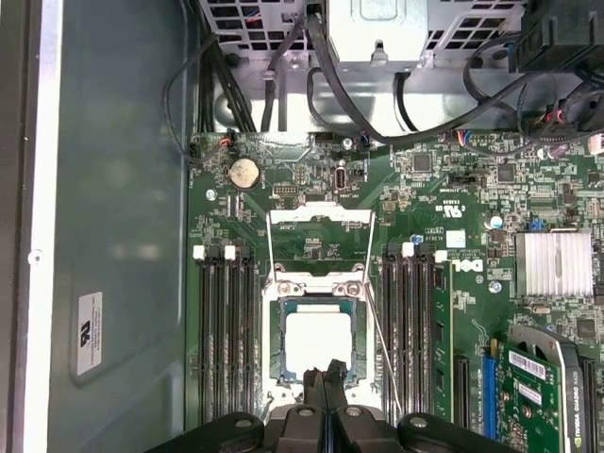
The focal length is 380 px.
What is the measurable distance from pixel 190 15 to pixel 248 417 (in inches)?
10.44

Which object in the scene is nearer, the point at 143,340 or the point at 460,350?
the point at 143,340

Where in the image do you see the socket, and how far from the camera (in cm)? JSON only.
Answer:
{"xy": [280, 310], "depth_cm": 25.5}

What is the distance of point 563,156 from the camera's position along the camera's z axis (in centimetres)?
25.8

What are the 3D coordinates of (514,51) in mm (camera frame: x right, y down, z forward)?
(123, -103, 212)

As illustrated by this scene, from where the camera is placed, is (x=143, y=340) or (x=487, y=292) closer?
(x=143, y=340)

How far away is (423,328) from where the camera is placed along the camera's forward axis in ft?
0.820

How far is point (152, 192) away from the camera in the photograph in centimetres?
20.9

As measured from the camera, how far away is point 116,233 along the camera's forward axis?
16.8cm

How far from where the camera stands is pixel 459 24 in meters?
0.239

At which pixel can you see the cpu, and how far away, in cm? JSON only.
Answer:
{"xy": [316, 339], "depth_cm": 24.7}

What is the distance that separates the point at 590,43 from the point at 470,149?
0.079 m

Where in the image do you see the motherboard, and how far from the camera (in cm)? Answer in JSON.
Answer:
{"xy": [444, 236], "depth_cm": 25.7}

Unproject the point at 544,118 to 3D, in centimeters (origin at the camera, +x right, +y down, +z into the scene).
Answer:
(16.8, -7.8, 25.5)

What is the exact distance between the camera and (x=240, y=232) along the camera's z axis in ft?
0.854

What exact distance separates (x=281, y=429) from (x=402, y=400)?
181mm

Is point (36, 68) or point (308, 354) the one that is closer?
point (36, 68)

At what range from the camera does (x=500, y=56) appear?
27.3 cm

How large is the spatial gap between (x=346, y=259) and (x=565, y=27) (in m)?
0.174

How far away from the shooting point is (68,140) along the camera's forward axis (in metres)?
0.133
